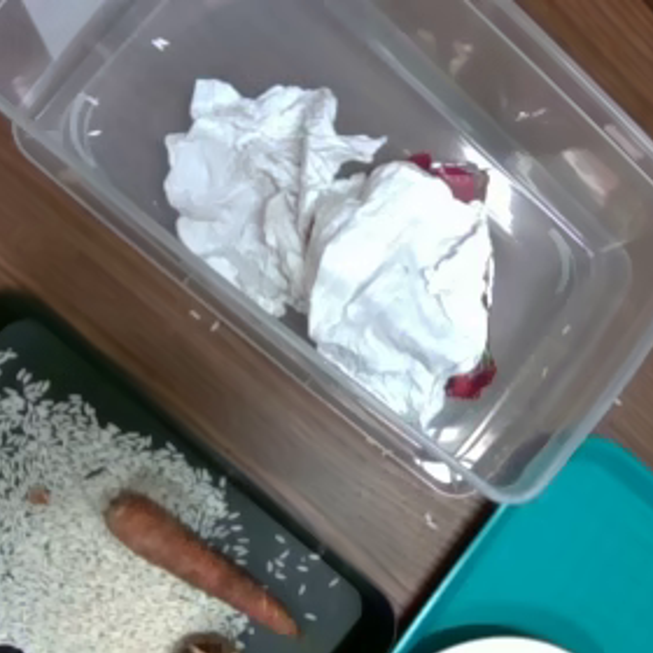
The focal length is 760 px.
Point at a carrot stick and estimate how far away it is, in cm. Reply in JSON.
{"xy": [148, 528], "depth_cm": 38.4}
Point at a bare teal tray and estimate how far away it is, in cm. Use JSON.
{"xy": [602, 572], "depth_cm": 47.4}
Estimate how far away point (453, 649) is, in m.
0.44
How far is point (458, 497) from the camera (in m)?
0.45
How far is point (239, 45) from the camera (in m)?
0.41
